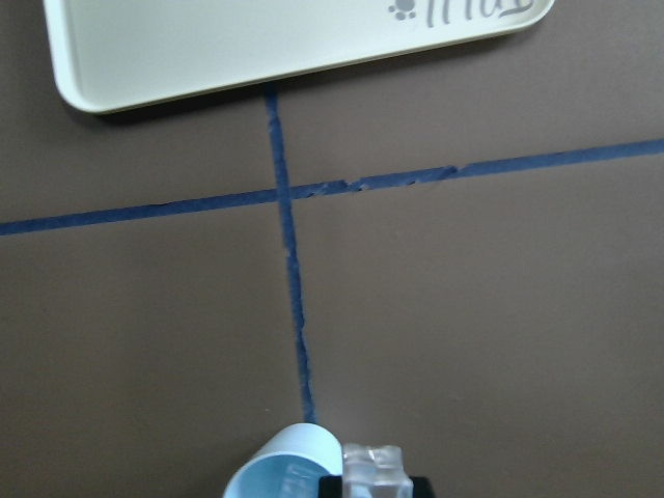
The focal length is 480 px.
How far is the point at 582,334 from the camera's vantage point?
0.345 m

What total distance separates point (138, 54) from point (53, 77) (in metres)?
0.073

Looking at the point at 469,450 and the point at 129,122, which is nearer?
the point at 469,450

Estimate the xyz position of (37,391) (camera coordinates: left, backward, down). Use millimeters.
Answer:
(230, -373, 113)

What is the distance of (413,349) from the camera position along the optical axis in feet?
1.157

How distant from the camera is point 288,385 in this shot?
1.177ft

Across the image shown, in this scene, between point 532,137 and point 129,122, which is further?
point 129,122

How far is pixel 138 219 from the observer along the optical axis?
371 millimetres

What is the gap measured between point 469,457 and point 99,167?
35.5 centimetres

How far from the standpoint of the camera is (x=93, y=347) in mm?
371

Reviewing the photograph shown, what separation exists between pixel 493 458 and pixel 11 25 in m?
0.502

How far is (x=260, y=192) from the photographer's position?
1.197ft

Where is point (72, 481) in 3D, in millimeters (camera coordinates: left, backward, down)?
(202, -369, 181)

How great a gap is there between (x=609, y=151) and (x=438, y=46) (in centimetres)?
14.6

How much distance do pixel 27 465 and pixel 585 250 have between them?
17.85 inches

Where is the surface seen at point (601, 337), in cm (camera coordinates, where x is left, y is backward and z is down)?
(-19.2, -34.4, 6.5)

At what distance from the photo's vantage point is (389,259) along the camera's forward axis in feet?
1.168

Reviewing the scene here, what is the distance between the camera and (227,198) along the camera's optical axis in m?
0.367

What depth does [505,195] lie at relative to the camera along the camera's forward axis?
0.351 m

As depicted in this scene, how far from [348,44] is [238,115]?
0.099 m

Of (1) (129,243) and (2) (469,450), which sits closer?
(2) (469,450)
